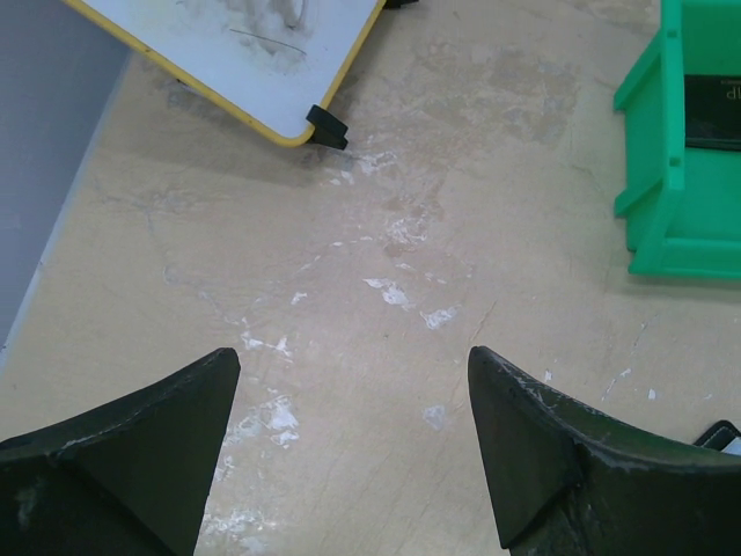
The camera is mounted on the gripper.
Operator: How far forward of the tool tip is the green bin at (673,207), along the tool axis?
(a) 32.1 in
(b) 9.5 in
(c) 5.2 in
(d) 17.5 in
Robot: c
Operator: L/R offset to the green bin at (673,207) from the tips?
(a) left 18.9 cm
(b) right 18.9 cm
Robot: b
